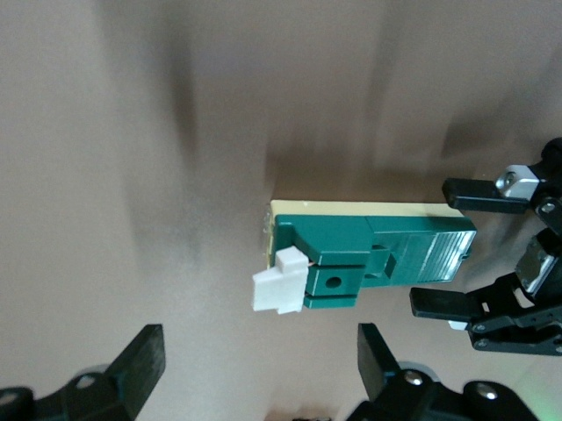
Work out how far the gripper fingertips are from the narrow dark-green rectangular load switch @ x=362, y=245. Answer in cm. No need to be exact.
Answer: 7
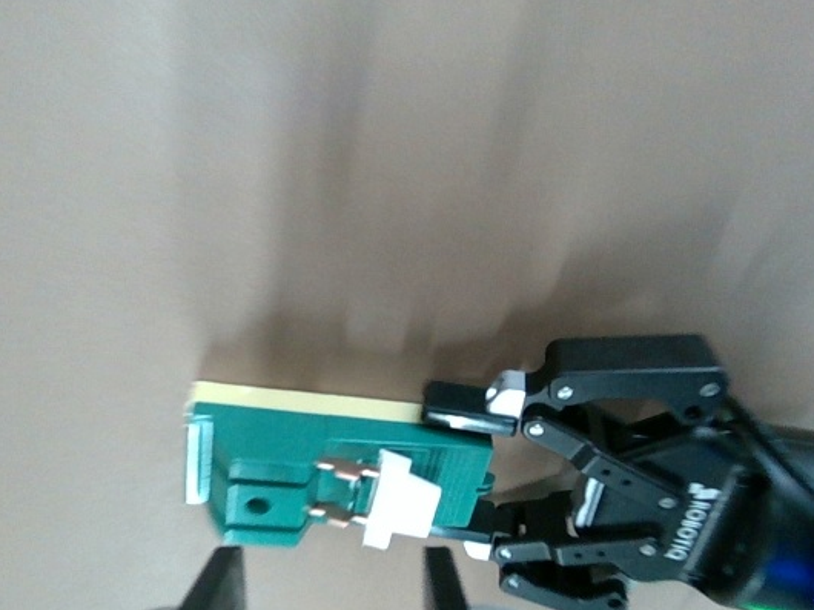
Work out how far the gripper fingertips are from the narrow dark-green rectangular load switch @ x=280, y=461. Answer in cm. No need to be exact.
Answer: 5
